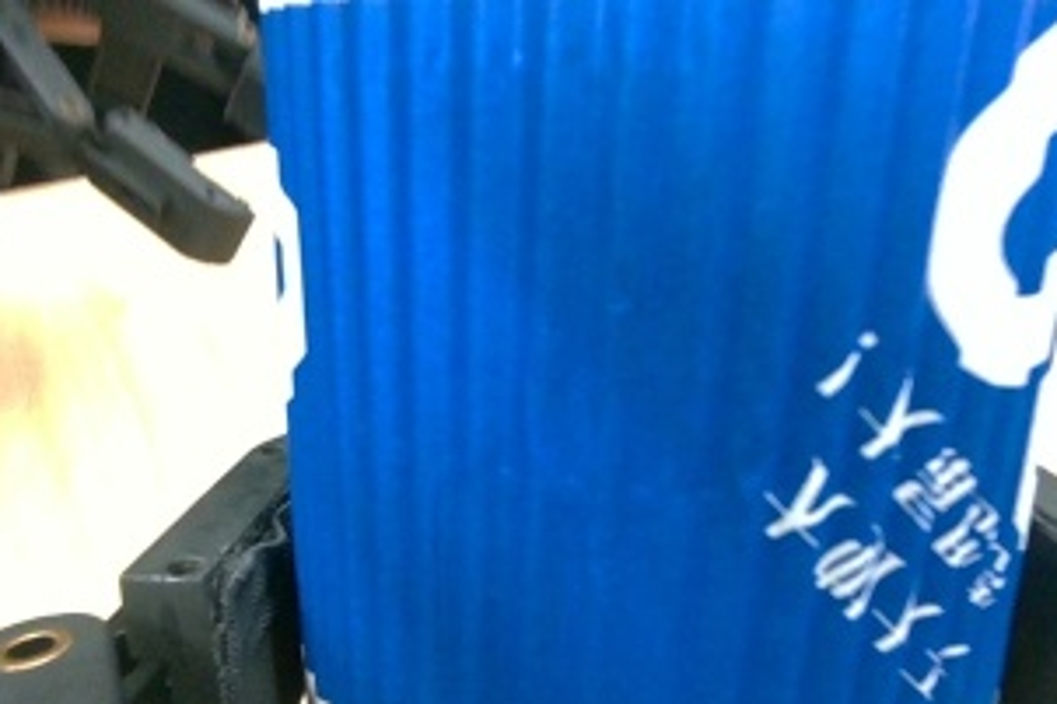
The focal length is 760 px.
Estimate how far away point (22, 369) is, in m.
0.329
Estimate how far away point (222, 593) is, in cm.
6.4
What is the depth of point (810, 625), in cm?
5.1
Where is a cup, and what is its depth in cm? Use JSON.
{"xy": [642, 404], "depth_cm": 4.6}
